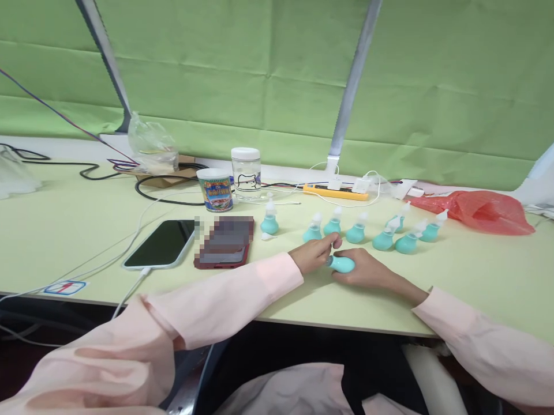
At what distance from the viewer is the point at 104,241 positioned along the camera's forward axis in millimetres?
477

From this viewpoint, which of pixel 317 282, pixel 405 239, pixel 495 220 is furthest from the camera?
pixel 495 220

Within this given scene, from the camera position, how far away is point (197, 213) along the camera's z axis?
0.477 meters

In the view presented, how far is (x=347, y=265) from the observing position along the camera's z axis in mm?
259

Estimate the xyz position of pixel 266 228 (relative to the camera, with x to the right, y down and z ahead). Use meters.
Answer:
(-0.020, 0.059, 0.387)

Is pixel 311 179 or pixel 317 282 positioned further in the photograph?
pixel 311 179

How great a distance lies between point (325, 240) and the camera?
0.262m

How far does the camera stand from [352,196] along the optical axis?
1.845 feet

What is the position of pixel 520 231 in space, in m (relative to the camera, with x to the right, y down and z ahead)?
(0.675, 0.089, 0.417)

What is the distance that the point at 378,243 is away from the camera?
34.6 centimetres

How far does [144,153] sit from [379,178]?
2.324 feet

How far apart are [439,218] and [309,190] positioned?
365 millimetres

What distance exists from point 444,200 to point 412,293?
1.560ft

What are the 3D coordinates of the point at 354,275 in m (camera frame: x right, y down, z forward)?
(0.107, 0.125, 0.241)

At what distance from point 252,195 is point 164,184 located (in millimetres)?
284

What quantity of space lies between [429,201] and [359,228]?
0.385 meters

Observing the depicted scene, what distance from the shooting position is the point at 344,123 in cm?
61.4

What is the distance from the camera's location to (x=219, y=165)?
70.1cm

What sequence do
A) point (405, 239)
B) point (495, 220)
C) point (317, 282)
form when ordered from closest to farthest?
point (317, 282)
point (405, 239)
point (495, 220)

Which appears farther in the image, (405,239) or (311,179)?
(311,179)

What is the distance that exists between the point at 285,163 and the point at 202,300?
22.77 inches

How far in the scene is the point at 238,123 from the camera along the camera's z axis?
638 mm
